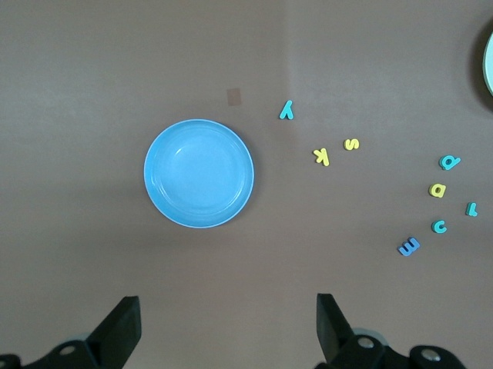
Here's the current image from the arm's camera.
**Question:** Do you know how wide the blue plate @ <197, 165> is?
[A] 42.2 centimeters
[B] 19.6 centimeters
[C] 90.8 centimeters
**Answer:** B

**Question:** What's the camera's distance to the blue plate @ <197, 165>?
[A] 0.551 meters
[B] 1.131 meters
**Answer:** A

